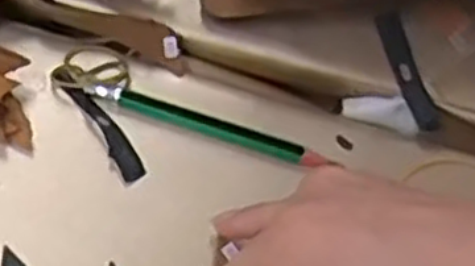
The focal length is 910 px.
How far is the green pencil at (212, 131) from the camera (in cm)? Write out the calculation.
Edges: (88, 87), (328, 163)
True size parallel to the image plane ≈ 9.9 cm
Size in the image = √((328 - 88)² + (163 - 87)²) = 252 px
Depth = focal length × true size / size in the image = 910 × 9.9 / 252 = 35.8 cm
